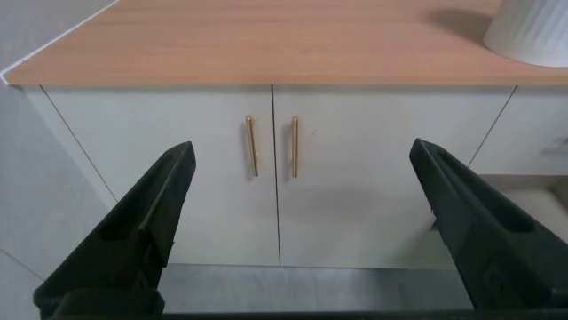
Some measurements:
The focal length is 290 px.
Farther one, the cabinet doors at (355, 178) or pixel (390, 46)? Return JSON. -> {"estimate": "cabinet doors at (355, 178)"}
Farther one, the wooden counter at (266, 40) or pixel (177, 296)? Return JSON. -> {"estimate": "pixel (177, 296)"}
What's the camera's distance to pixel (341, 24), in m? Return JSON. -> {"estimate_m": 0.581}
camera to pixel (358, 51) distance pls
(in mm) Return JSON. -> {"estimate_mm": 472}
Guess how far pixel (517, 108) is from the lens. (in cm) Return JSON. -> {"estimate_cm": 45.4}
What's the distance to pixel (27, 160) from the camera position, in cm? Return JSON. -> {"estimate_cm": 46.8}
